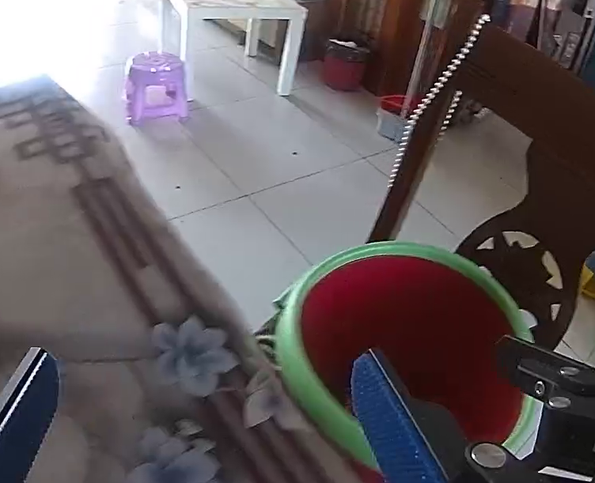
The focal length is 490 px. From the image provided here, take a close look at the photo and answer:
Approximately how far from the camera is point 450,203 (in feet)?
6.17

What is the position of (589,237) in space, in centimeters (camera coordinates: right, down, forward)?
(29.7, -0.3, 42.6)

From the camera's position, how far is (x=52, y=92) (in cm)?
54.7

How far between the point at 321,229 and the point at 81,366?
52.31 inches

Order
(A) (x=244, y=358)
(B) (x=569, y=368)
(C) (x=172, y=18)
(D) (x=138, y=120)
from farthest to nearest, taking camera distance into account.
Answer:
(C) (x=172, y=18) > (D) (x=138, y=120) > (A) (x=244, y=358) > (B) (x=569, y=368)

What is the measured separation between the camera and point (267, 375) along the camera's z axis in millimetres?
332

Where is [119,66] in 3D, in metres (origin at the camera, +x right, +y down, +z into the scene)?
(-0.869, -0.888, 2.210)

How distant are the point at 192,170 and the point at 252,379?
144.7cm

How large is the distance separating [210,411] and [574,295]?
37.7 centimetres

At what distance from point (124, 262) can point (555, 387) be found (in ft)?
1.07

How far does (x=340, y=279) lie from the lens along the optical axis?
1.539 ft

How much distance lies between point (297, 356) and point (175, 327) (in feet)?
0.30

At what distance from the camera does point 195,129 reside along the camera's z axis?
74.50 inches

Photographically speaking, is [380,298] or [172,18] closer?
[380,298]

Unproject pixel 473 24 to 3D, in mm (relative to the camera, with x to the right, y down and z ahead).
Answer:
(194, -223, 453)

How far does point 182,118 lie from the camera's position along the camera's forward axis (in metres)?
1.93

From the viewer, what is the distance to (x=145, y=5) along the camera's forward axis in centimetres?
296.7

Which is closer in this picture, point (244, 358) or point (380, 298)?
point (244, 358)

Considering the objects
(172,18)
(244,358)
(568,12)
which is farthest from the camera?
(568,12)

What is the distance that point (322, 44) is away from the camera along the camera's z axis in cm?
255.1

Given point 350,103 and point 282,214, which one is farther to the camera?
point 350,103

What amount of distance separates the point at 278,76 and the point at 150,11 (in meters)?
1.21

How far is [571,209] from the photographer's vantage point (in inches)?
17.15
